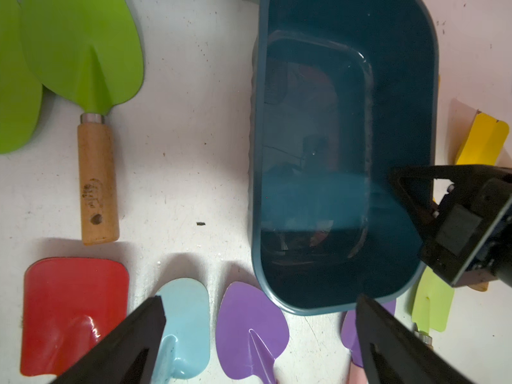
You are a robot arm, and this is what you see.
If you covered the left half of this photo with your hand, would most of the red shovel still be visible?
No
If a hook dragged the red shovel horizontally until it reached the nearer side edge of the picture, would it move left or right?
Left
